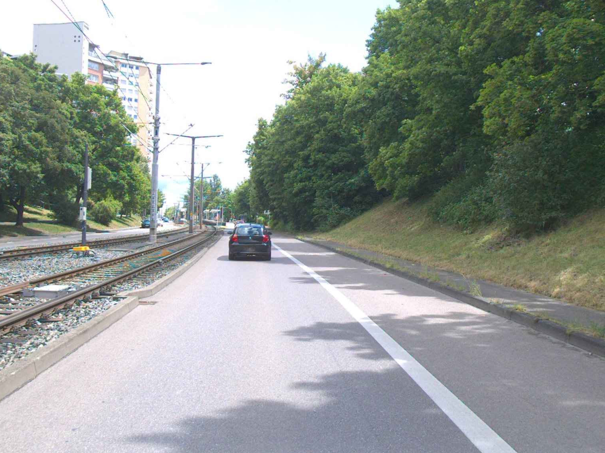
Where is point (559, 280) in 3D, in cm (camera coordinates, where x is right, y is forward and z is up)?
(528, 1342, -105)

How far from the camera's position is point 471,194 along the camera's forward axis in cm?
2597

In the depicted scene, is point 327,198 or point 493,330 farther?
point 327,198

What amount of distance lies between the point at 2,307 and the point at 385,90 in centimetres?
2934

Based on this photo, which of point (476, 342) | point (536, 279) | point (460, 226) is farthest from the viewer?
point (460, 226)

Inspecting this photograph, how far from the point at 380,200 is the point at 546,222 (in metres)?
40.1

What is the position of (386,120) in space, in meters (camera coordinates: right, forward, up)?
(4.73, 36.25, 5.68)

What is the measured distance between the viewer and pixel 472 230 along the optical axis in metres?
24.4

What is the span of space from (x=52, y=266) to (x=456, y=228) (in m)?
16.0

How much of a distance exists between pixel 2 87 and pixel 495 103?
3019cm

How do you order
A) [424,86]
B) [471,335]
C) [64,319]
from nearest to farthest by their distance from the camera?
[471,335]
[64,319]
[424,86]

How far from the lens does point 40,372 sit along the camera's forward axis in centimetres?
627

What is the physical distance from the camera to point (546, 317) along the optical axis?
990 centimetres

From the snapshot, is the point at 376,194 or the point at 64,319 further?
the point at 376,194

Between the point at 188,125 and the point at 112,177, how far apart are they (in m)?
26.8

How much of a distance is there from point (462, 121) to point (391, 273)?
12.5m

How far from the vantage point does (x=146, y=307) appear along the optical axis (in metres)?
11.3

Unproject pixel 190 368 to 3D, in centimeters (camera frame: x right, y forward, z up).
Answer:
(-119, 676, -143)

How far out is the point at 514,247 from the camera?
1847cm

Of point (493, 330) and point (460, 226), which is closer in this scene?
point (493, 330)

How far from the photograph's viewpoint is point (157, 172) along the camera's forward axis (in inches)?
1555

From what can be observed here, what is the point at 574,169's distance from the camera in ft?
63.5

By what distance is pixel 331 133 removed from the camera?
62632 millimetres
